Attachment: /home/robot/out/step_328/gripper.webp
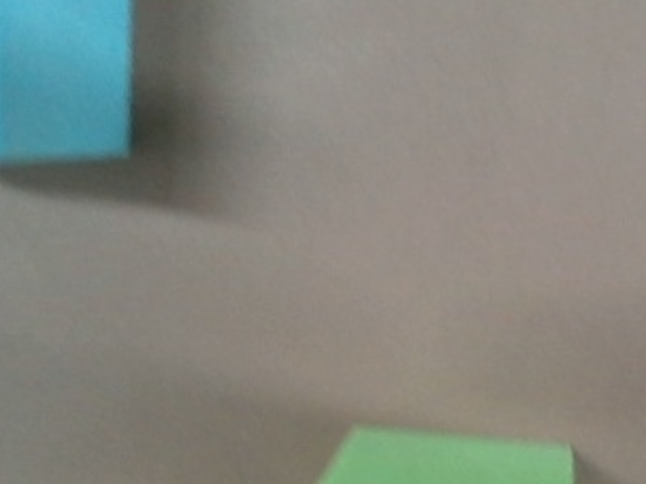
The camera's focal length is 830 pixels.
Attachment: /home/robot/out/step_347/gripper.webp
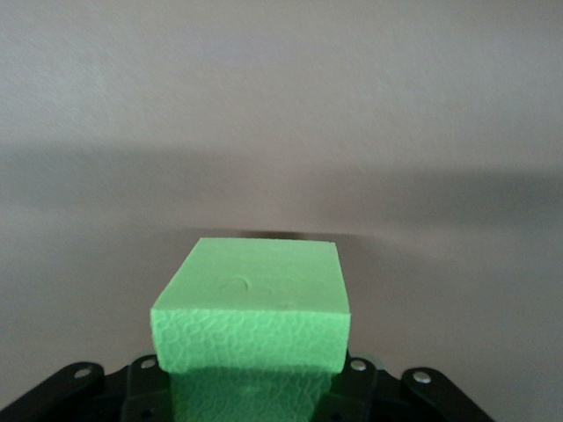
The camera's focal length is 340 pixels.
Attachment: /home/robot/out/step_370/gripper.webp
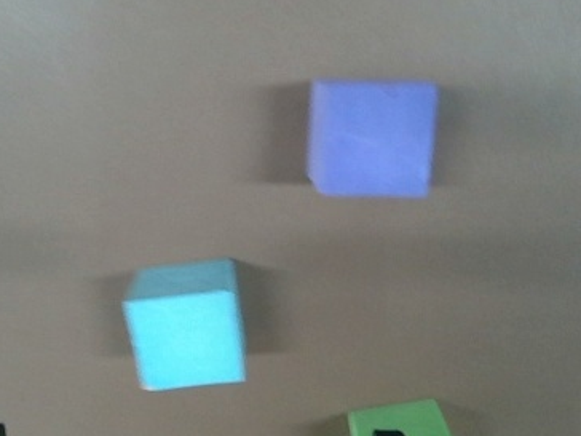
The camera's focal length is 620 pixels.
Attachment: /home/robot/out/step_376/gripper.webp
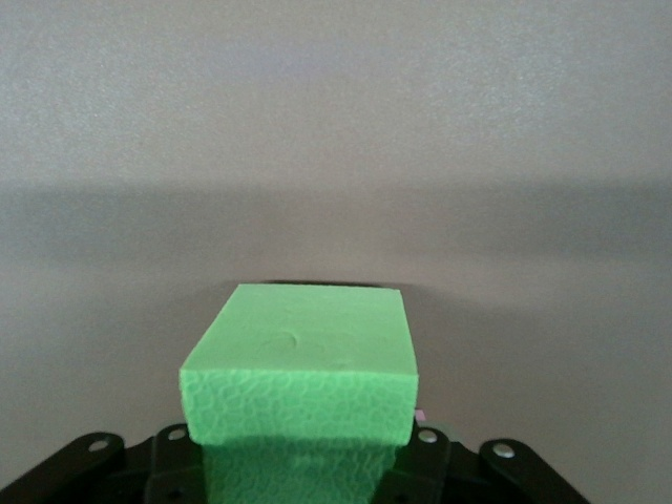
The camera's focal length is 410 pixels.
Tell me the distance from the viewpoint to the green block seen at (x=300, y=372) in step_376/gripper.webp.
9.7 cm.

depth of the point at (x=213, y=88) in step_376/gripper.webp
14.8 cm.

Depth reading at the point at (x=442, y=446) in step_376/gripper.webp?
11.1 cm.

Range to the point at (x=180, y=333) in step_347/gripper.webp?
10.0 cm.

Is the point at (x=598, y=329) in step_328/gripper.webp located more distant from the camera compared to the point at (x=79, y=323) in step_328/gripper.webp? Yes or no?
No.

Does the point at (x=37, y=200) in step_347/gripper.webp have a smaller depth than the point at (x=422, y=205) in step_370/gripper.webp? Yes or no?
Yes.

